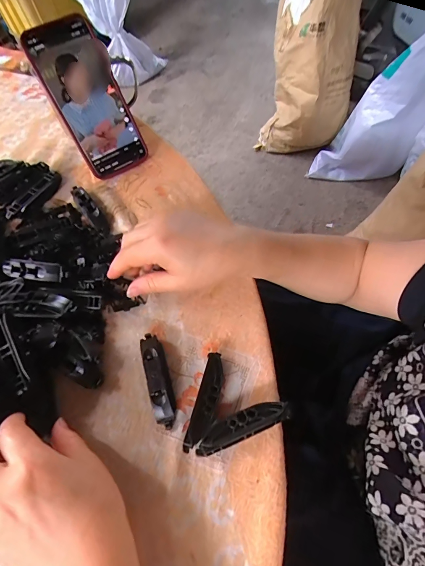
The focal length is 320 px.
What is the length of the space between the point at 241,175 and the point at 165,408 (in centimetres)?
108.3

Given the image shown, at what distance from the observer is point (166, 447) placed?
26.6 centimetres

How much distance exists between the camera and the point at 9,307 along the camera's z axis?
29.5 centimetres

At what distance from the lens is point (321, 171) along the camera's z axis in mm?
1231

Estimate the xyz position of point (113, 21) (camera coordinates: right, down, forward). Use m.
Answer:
(-0.338, -0.892, 1.103)

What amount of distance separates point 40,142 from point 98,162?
0.378 ft

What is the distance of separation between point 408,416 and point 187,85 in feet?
4.268

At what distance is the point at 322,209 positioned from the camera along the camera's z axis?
124.1 cm

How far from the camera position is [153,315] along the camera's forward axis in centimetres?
32.0

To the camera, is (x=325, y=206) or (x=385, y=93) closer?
(x=385, y=93)

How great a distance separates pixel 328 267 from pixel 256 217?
87.6 cm

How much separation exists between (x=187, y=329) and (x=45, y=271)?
147mm

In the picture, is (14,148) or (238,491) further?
(14,148)

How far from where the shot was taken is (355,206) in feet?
4.118

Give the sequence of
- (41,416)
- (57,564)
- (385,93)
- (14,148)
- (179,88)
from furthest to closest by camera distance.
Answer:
(179,88) → (385,93) → (14,148) → (41,416) → (57,564)

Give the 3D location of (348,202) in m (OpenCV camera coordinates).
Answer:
(0.524, -0.310, 1.251)

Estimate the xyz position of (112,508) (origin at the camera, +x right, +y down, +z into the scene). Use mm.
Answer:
(-65, 147, 211)

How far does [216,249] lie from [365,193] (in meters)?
1.180

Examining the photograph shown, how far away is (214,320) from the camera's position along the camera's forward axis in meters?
0.317

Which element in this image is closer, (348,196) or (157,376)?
(157,376)

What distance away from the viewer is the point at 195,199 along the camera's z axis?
38.2 centimetres

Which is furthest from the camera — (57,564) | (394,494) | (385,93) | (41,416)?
(385,93)

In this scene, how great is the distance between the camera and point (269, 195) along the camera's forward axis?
1.244 metres
